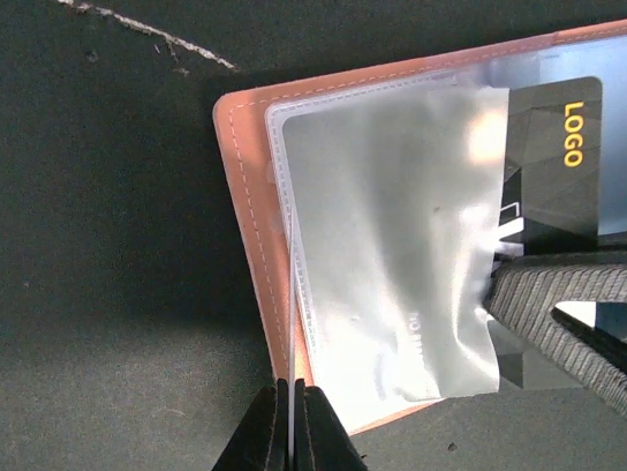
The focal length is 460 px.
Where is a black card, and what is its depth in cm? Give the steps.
Pixel: (549, 214)
Edge pixels: (548, 252), (554, 83)
Size in pixels = √((554 - 548)² + (252 - 83)²) = 169 px
Physical size ≈ 4.4 cm
Depth = focal length · physical size / size in pixels = 460 · 4.4 / 169 = 12.0 cm
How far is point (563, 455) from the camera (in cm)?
17.3
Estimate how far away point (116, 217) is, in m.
0.111
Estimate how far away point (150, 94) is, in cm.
10.7
